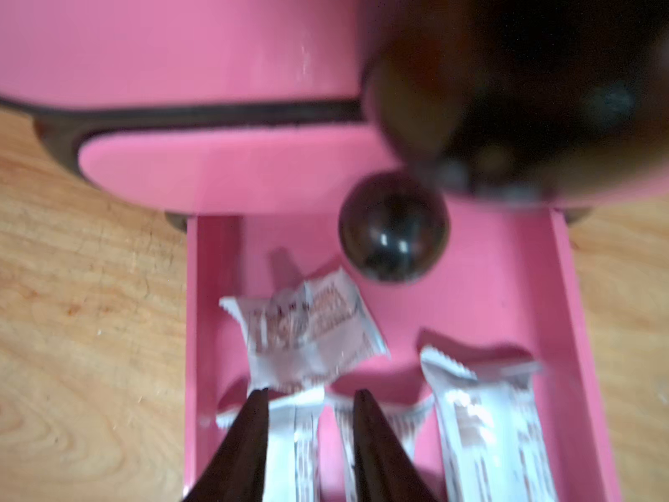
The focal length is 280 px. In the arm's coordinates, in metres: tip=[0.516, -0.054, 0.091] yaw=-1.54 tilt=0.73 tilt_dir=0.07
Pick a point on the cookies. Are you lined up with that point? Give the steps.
Cookies: at (312, 338)
Where the gripper would land if lowered vertically: (308, 377)
Gap right in the picture ≈ 0.003 m
Gap up in the picture ≈ 0.017 m
Picture right, in the arm's axes = (cos(yaw), sin(yaw)) = (cos(-1.54), sin(-1.54)) = (0.031, -1.000)
Picture up, in the arm's axes = (-sin(yaw), cos(yaw)) = (1.000, 0.031)
Move = gap right * picture right + gap up * picture up = 0.003 * (0.031, -1.000) + 0.017 * (1.000, 0.031) = (0.017, -0.002) m
New position = tip + move = (0.516, -0.054) + (0.017, -0.002) = (0.533, -0.056) m
Distance to move = sqrt(0.017^2 + (-0.002)^2) = 0.017 m
Lined up (within 0.02 m)? 0.017 < 0.02, so yes
